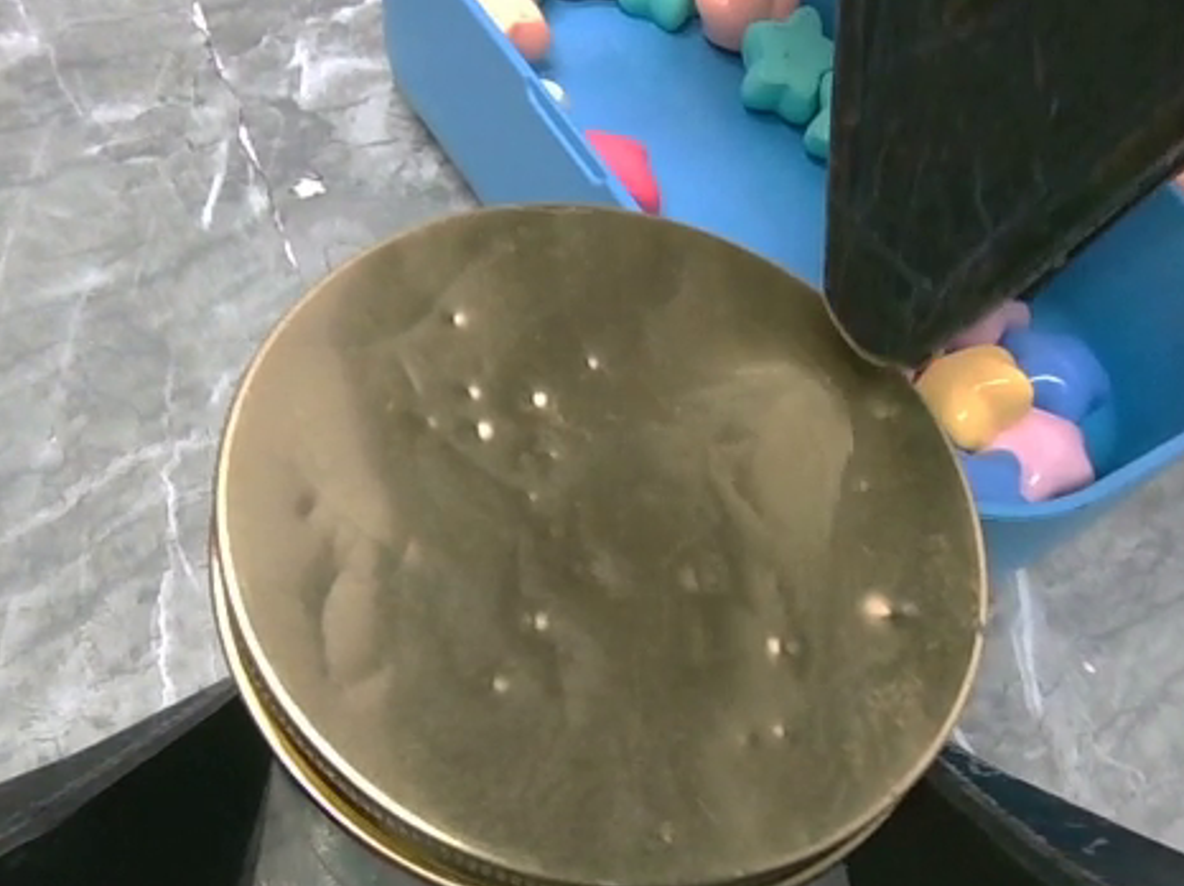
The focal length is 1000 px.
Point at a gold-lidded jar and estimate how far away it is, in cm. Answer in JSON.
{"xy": [599, 571], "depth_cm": 10.0}
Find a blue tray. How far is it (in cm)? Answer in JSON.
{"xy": [1159, 296], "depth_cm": 18.6}
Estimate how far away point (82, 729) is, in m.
0.149
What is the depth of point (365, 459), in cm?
10.1
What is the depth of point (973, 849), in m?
0.093
